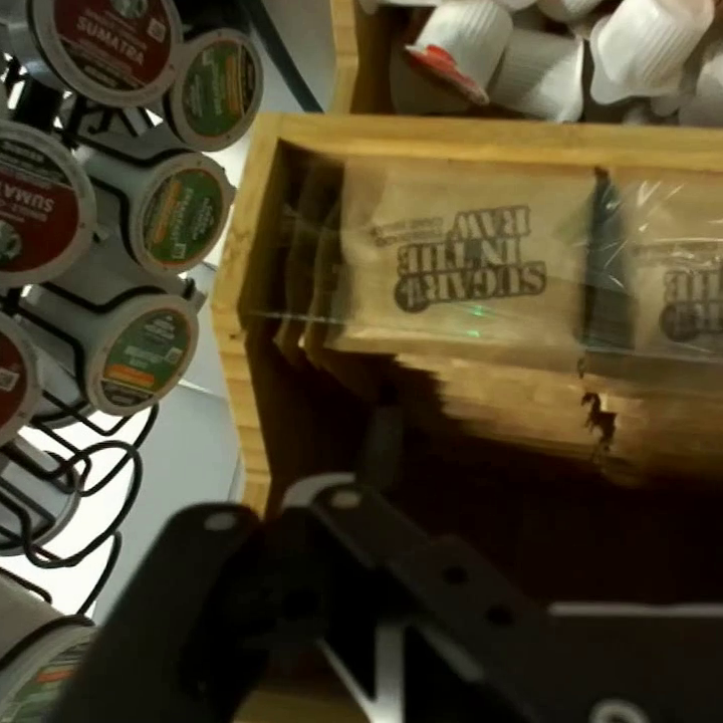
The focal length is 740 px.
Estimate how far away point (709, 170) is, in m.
0.166
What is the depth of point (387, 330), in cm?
17.8
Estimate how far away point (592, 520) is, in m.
0.276
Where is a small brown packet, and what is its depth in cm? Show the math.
Pixel: (464, 232)
Endpoints: (341, 251), (583, 267)
Apparent size = √((583 − 341)² + (267 − 251)²) = 243 px
Real size ≈ 5.9 cm
Distance = focal length × real size ÷ apparent size = 740 × 5.9 ÷ 243 = 18.0 cm
